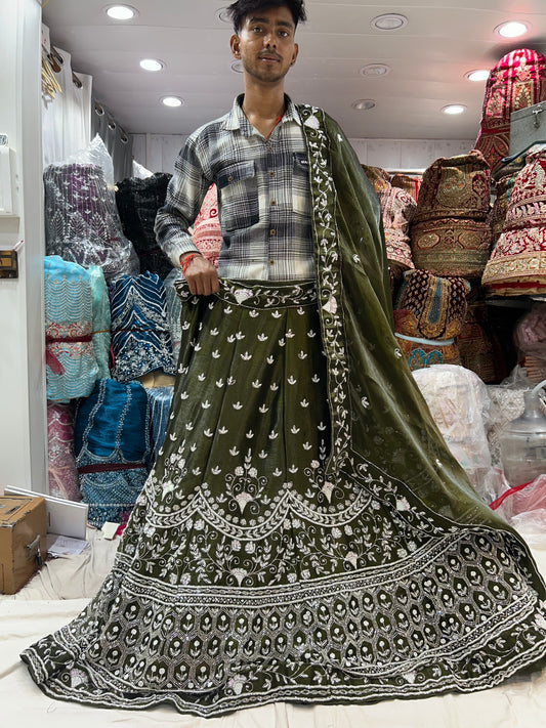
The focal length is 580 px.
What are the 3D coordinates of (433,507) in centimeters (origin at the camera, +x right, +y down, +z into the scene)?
(36, 32, 128)

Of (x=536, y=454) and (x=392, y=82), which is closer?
(x=536, y=454)

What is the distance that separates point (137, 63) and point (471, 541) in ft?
10.6

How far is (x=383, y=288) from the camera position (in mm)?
1471

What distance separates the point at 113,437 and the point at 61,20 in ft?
6.87

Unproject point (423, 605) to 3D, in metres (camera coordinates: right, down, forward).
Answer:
(0.33, 0.52, 1.25)

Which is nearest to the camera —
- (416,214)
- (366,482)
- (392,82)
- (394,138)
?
(366,482)

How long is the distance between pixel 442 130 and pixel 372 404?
383cm

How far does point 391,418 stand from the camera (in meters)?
1.33

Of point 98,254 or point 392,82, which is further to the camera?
point 392,82

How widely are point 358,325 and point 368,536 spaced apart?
0.49 m

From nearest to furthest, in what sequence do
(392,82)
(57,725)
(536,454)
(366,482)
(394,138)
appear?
1. (57,725)
2. (366,482)
3. (536,454)
4. (392,82)
5. (394,138)

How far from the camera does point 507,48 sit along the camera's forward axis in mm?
3164

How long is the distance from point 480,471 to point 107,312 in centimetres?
183

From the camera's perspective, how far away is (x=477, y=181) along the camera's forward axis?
2803mm

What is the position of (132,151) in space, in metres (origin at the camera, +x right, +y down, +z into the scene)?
(-1.12, -1.71, 4.61)

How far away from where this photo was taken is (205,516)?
127cm

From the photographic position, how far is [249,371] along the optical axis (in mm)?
1334

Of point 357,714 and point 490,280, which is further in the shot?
point 490,280

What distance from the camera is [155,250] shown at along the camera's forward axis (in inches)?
120

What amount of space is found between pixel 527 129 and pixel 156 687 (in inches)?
113

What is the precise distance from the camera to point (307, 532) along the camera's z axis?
127cm

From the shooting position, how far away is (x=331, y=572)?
1.25 m
